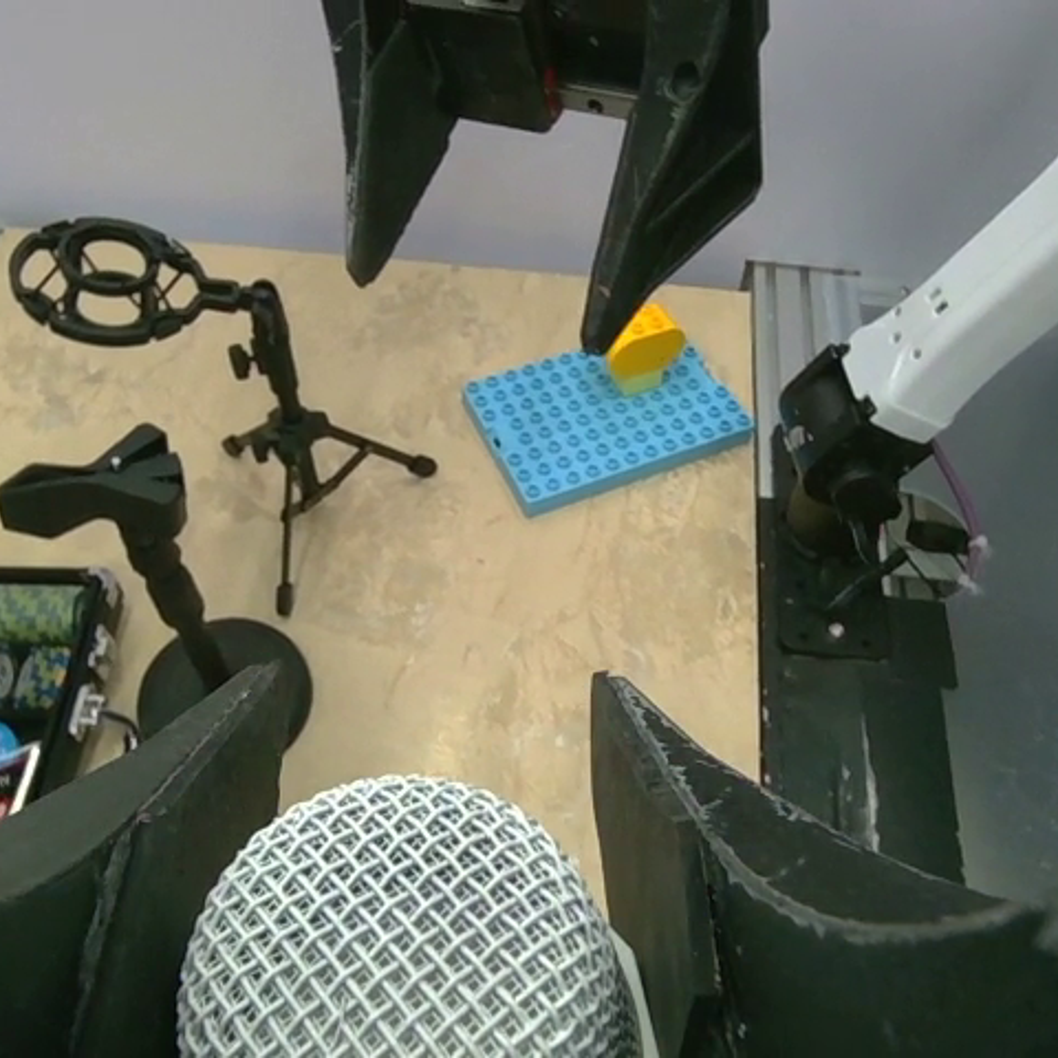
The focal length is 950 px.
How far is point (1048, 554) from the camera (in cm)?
66.4
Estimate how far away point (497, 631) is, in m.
0.641
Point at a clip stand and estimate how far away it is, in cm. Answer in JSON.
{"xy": [126, 490], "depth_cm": 41.9}
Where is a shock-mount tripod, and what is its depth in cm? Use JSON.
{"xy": [296, 428], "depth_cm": 61.9}
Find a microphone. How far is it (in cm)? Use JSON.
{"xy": [406, 935], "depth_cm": 9.6}
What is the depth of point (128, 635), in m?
0.639
